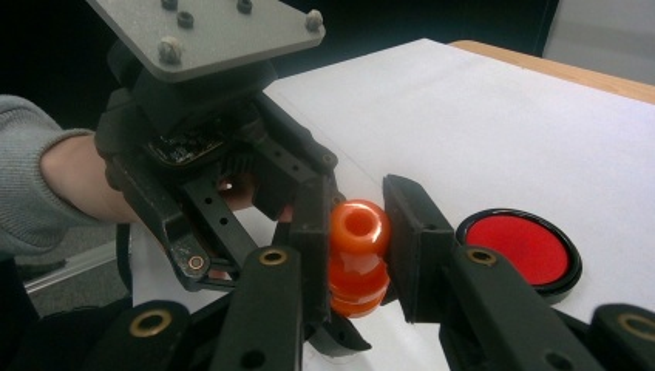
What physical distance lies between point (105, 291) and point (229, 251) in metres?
1.192

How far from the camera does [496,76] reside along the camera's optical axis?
1.421 ft

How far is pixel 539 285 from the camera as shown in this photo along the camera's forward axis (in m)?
0.184

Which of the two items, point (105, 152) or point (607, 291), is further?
point (607, 291)

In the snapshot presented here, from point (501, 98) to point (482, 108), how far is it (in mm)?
37

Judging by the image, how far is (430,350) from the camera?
0.577ft

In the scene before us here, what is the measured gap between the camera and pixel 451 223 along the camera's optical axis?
24.5cm

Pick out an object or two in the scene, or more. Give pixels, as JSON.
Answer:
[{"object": "orange stamp", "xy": [356, 255]}]

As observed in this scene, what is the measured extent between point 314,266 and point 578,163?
0.998 feet

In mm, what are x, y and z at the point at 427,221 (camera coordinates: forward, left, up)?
(71, -21, -8)

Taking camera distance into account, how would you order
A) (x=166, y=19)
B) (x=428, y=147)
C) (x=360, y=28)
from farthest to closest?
(x=360, y=28) > (x=428, y=147) > (x=166, y=19)

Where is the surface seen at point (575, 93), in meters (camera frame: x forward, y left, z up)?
(0.376, -0.281, 0.103)

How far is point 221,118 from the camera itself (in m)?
0.142

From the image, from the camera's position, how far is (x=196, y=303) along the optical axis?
216 mm

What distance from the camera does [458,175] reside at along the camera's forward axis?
0.287 metres

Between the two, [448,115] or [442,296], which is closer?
[442,296]

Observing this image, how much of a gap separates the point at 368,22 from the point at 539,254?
63.5 cm

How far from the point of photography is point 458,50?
0.525 metres
